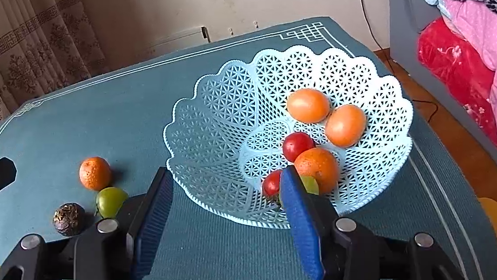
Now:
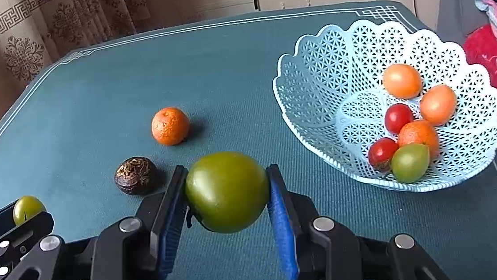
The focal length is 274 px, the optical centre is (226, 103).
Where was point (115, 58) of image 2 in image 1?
[59, 109]
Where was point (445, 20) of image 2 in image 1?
[397, 20]
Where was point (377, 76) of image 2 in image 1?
[285, 104]
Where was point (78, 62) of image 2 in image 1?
[28, 115]
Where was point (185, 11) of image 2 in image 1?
[137, 48]
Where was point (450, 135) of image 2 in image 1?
[361, 156]
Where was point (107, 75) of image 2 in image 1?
[52, 127]
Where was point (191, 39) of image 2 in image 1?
[124, 84]
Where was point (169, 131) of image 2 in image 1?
[92, 178]
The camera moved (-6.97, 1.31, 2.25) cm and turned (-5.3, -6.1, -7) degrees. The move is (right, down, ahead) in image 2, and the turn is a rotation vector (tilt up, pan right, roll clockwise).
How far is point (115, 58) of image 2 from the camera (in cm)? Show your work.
In image 1: (59, 109)
Lens distortion: too large to triangulate
Estimated depth ~ 49.5 cm
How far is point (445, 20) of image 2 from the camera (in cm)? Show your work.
In image 1: (397, 20)
Lens distortion: too large to triangulate
Estimated depth ~ 116.4 cm
